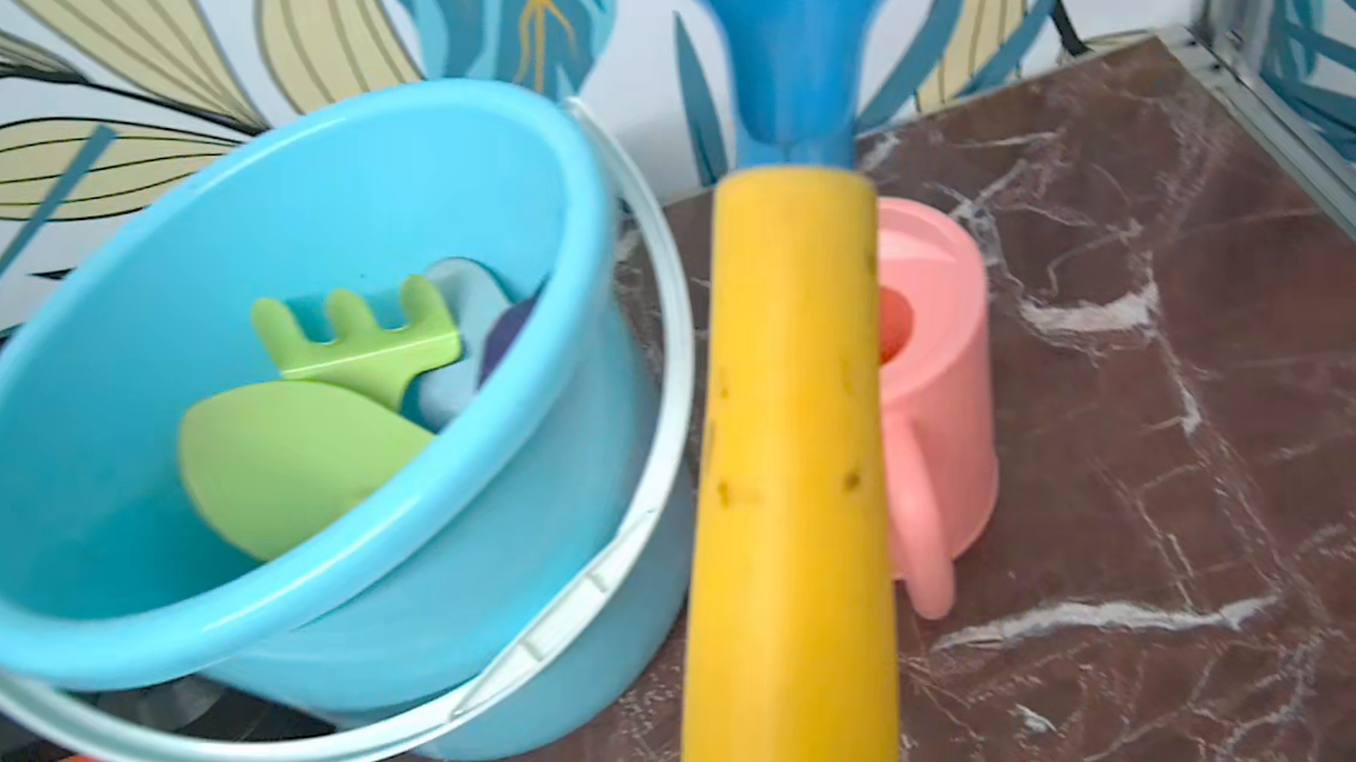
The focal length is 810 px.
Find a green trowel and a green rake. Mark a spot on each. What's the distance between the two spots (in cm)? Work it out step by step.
Green trowel: at (293, 459), depth ≈ 31.4 cm
Green rake: at (365, 340), depth ≈ 34.3 cm
Gap in the image plane ≈ 4.8 cm
Depth gap = 34.3 − 31.4 = 2.9 cm
Straight-line distance = √(gap in the image plane² + depth gap²) = √(4.8² + 2.9²) = 5.6 cm
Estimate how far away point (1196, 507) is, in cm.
33.6
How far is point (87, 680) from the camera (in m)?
0.190
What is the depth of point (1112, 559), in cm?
33.2
